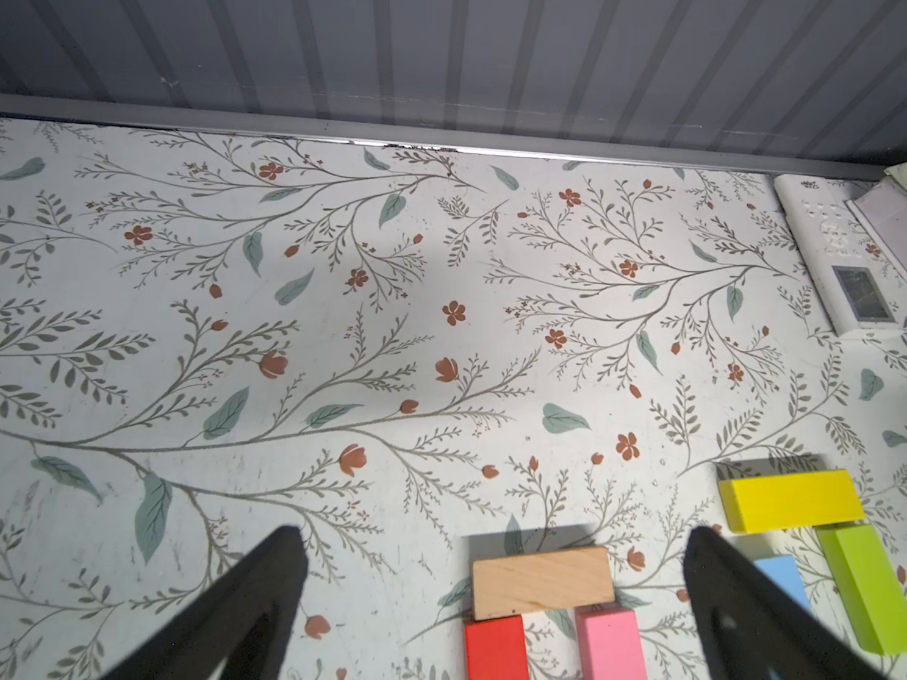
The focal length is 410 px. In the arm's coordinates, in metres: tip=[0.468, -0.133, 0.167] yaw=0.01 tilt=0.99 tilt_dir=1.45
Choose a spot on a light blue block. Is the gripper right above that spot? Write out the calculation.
Light blue block: pixel (783, 569)
Spot straight below the gripper: (440, 553)
Error right in the picture: about 0.198 m
Error up in the picture: about -0.009 m
Picture right, in the arm's axes = (cos(yaw), sin(yaw)) = (cos(0.01), sin(0.01)) = (1.000, 0.010)
Picture up, in the arm's axes = (-sin(yaw), cos(yaw)) = (-0.010, 1.000)
Move = error right * picture right + error up * picture up = 0.198 * (1.000, 0.010) + (-0.009) * (-0.010, 1.000) = (0.198, -0.007) m
Target = tip + move = (0.468, -0.133) + (0.198, -0.007) = (0.666, -0.140) m
Distance to move = sqrt(0.198^2 + (-0.007)^2) = 0.198 m
Lined up (within 0.02 m)? 0.198 >= 0.02, so no
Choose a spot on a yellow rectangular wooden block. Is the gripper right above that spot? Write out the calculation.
Yellow rectangular wooden block: pixel (795, 501)
Spot straight below the gripper: (440, 553)
Error right in the picture: about 0.220 m
Error up in the picture: about 0.026 m
Picture right, in the arm's axes = (cos(yaw), sin(yaw)) = (cos(0.01), sin(0.01)) = (1.000, 0.010)
Picture up, in the arm's axes = (-sin(yaw), cos(yaw)) = (-0.010, 1.000)
Move = error right * picture right + error up * picture up = 0.220 * (1.000, 0.010) + 0.026 * (-0.010, 1.000) = (0.220, 0.028) m
Target = tip + move = (0.468, -0.133) + (0.220, 0.028) = (0.688, -0.105) m
Distance to move = sqrt(0.220^2 + 0.028^2) = 0.222 m
Lined up (within 0.02 m)? 0.222 >= 0.02, so no
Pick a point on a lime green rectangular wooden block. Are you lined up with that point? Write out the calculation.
Lime green rectangular wooden block: pixel (885, 625)
Spot straight below the gripper: (440, 553)
Error right in the picture: about 0.256 m
Error up in the picture: about -0.036 m
Picture right, in the arm's axes = (cos(yaw), sin(yaw)) = (cos(0.01), sin(0.01)) = (1.000, 0.010)
Picture up, in the arm's axes = (-sin(yaw), cos(yaw)) = (-0.010, 1.000)
Move = error right * picture right + error up * picture up = 0.256 * (1.000, 0.010) + (-0.036) * (-0.010, 1.000) = (0.256, -0.033) m
Target = tip + move = (0.468, -0.133) + (0.256, -0.033) = (0.724, -0.166) m
Distance to move = sqrt(0.256^2 + (-0.033)^2) = 0.258 m
Lined up (within 0.02 m)? 0.258 >= 0.02, so no
